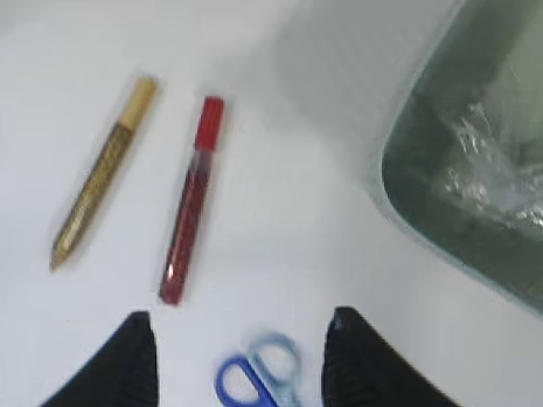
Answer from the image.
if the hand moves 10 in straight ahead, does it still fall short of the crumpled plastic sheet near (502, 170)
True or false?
false

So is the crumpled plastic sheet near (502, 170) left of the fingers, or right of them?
right

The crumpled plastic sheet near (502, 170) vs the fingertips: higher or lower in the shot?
higher

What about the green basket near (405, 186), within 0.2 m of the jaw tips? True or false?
false

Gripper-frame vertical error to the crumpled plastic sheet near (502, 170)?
down by 1.4 in

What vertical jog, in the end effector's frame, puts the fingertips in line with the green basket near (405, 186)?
down by 2.3 in

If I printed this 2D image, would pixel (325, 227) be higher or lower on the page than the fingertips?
higher

